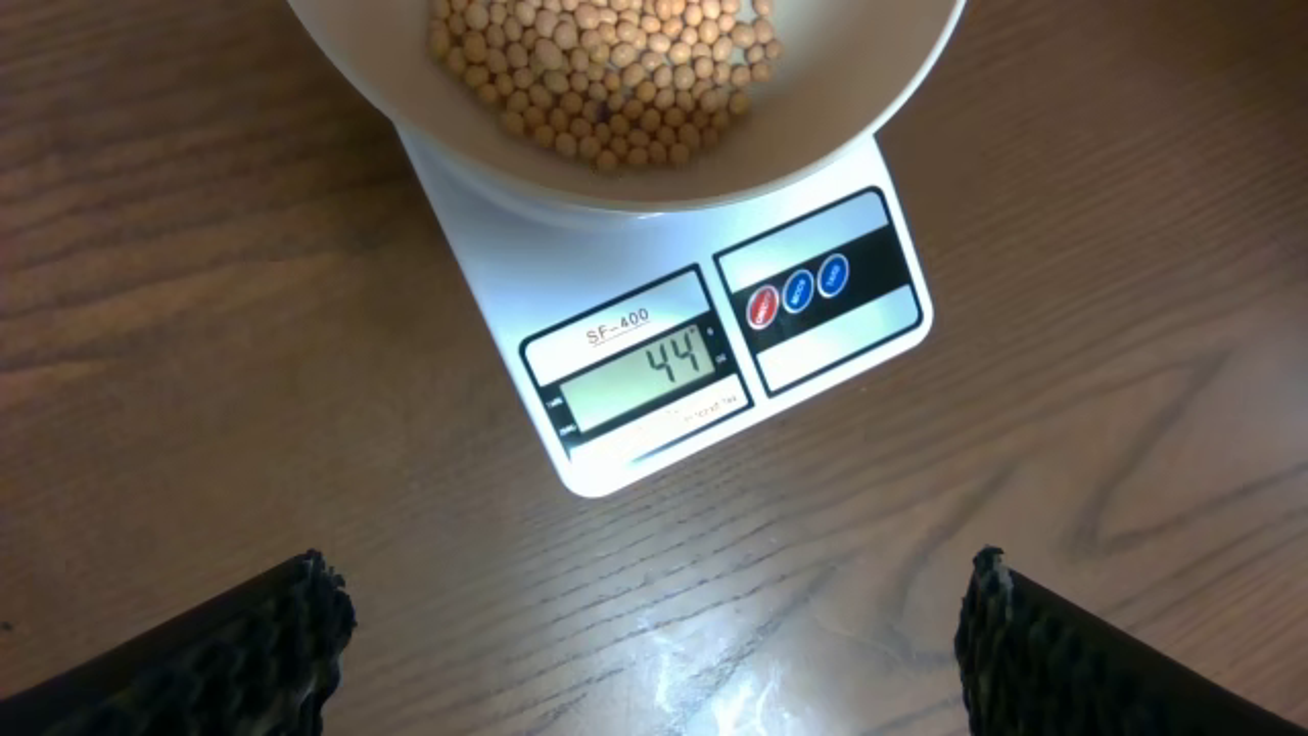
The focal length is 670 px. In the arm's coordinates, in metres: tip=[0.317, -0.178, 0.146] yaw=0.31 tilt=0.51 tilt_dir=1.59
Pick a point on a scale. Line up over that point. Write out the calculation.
Scale: at (679, 319)
Spot straight below the gripper: (592, 475)
Offset right in the image ≈ 0.029 m
Offset up in the image ≈ 0.055 m
Image right, in the arm's axes = (cos(yaw), sin(yaw)) = (cos(0.31), sin(0.31)) = (0.952, 0.305)
Image up, in the arm's axes = (-sin(yaw), cos(yaw)) = (-0.305, 0.952)
Move = offset right × image right + offset up × image up = 0.029 × (0.952, 0.305) + 0.055 × (-0.305, 0.952) = (0.011, 0.061) m
New position = tip + move = (0.317, -0.178) + (0.011, 0.061) = (0.328, -0.117) m
Length of the move = √(0.011² + 0.061²) = 0.062 m
Lined up to begin with (within 0.02 m)? 0.062 ≥ 0.02, so no
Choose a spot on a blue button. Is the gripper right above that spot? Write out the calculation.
Blue button: at (832, 274)
Spot straight below the gripper: (592, 475)
Offset right in the image ≈ 0.085 m
Offset up in the image ≈ 0.072 m
Image right, in the arm's axes = (cos(yaw), sin(yaw)) = (cos(0.31), sin(0.31)) = (0.952, 0.305)
Image up, in the arm's axes = (-sin(yaw), cos(yaw)) = (-0.305, 0.952)
Move = offset right × image right + offset up × image up = 0.085 × (0.952, 0.305) + 0.072 × (-0.305, 0.952) = (0.059, 0.094) m
New position = tip + move = (0.317, -0.178) + (0.059, 0.094) = (0.376, -0.084) m
Length of the move = √(0.059² + 0.094²) = 0.111 m
Lined up (within 0.02 m)? 0.111 ≥ 0.02, so no
